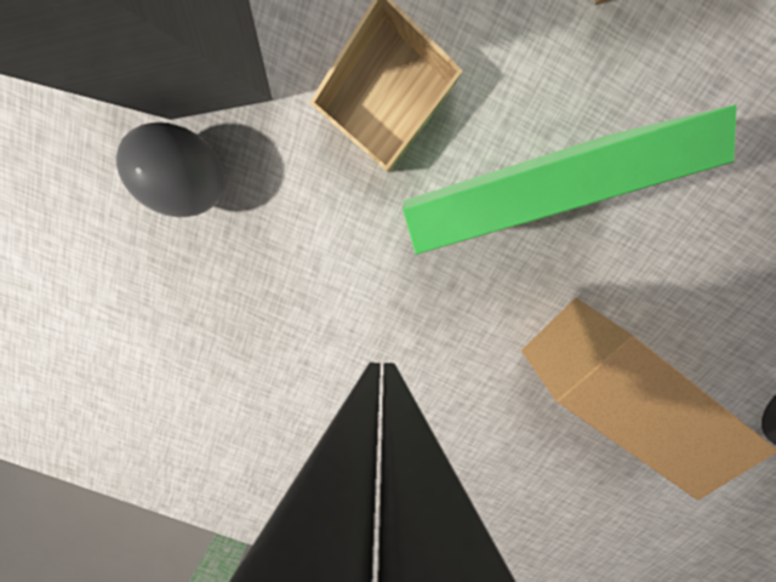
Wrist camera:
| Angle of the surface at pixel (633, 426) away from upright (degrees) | 90° |
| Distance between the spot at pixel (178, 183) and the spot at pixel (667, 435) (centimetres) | 34.5 cm |
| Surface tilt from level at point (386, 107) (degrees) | 0° |
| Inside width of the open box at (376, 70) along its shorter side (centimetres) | 5.5 cm |
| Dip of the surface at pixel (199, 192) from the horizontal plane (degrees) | 64° |
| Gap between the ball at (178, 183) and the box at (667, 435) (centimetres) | 25.6 cm |
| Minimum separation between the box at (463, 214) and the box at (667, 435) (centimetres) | 8.7 cm |
